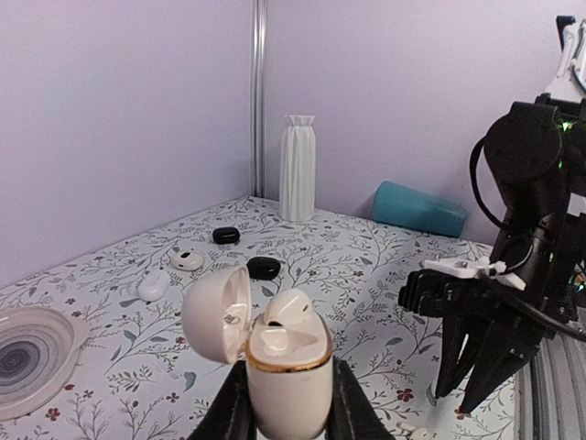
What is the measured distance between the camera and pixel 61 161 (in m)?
0.451

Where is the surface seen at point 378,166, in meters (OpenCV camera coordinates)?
(0.221, -0.123, 0.752)

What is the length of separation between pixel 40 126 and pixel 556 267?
700 mm

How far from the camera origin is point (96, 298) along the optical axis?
393 mm

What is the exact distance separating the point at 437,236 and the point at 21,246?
836 millimetres

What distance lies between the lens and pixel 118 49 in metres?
0.486

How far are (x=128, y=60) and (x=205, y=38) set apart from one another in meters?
0.225

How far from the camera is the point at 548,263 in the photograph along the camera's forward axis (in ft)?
0.603

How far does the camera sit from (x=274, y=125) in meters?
0.883

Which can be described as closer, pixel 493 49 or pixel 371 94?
pixel 493 49

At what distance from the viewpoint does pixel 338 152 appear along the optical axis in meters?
0.799

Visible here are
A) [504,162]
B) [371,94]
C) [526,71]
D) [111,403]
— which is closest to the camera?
[504,162]

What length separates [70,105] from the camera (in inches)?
17.33

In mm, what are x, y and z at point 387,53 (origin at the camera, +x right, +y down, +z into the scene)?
(233, -386, 653)

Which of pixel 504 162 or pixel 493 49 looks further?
pixel 493 49

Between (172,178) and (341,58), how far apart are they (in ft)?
1.674

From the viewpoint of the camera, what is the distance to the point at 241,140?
0.866 m

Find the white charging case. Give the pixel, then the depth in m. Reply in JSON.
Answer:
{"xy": [287, 367], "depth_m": 0.063}
